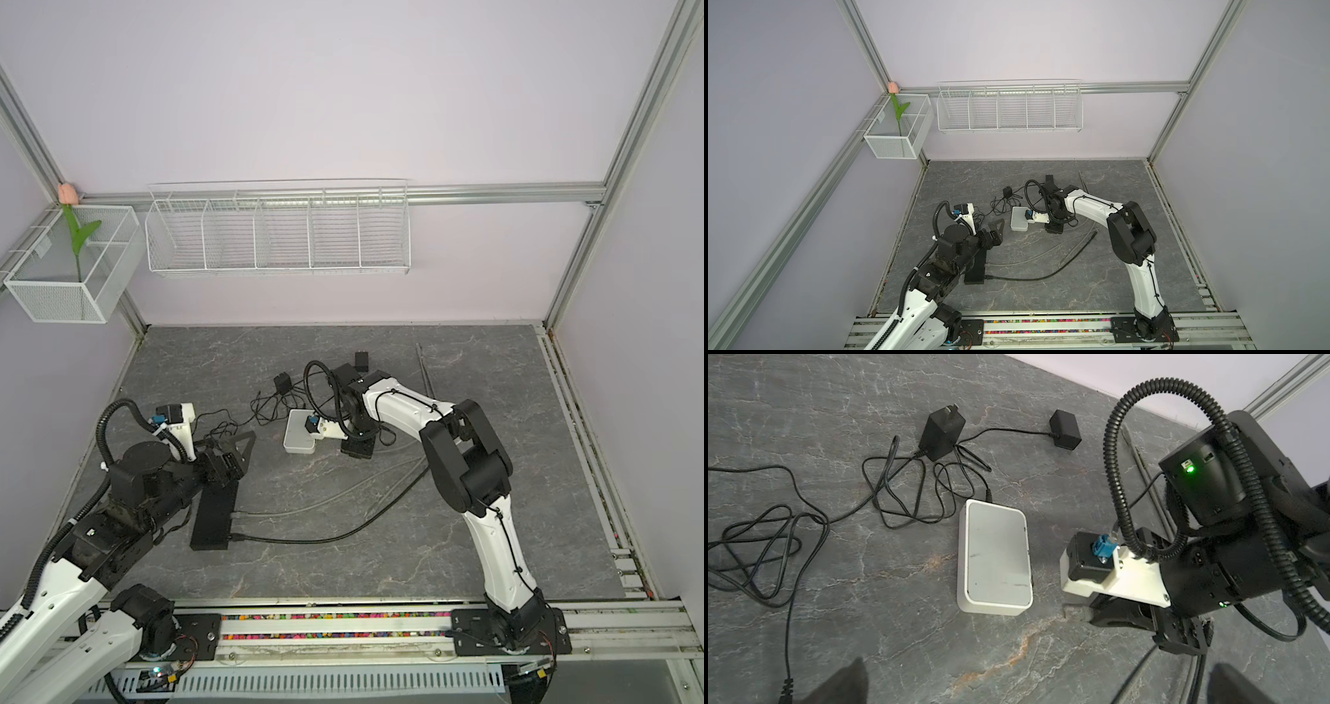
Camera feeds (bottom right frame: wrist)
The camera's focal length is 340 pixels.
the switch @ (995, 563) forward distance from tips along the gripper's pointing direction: 8.2in
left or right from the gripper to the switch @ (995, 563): left
